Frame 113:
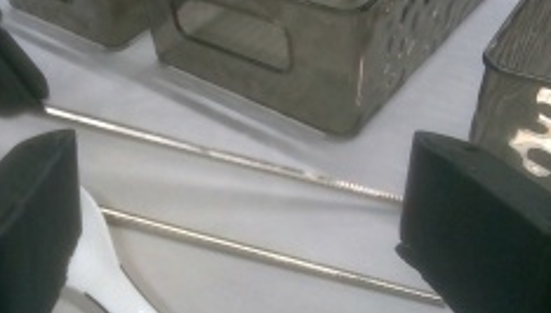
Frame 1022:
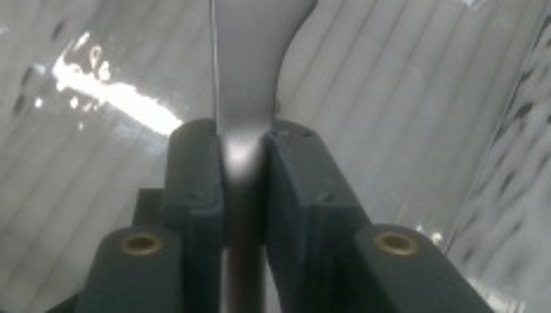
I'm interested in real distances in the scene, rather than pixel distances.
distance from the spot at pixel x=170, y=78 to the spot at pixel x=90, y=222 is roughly 2 in
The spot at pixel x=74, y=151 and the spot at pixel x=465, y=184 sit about 5 in from each other.
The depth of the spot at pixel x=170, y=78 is 7 in.
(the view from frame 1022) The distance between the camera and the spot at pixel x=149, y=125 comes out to 7 in.
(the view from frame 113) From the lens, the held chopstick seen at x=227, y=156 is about 11 in away.
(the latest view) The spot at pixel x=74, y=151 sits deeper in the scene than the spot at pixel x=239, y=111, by 3 in.
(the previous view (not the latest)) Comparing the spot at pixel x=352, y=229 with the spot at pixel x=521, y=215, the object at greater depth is the spot at pixel x=352, y=229.
